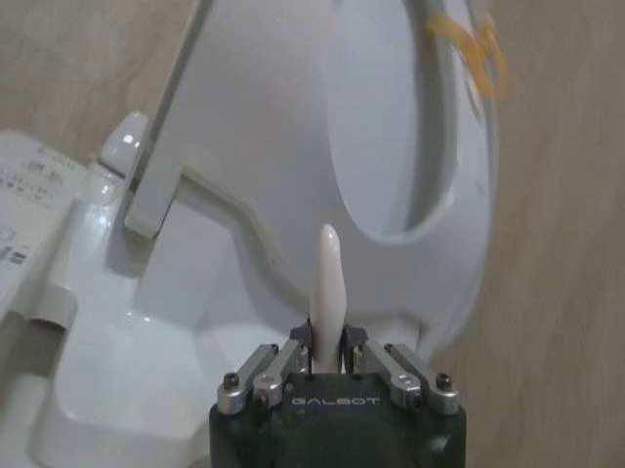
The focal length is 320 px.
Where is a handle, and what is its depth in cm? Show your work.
Position in the image: (327, 277)
Endpoints: (311, 298), (346, 298)
Apparent span = 346 − 311 = 35 px
Physical span ≈ 2.0 cm
Depth = focal length × physical span ÷ apparent span = 320 × 2.0 ÷ 35 = 18.3 cm
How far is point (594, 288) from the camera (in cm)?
52.9
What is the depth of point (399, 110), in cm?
39.8
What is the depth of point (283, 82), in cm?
23.9
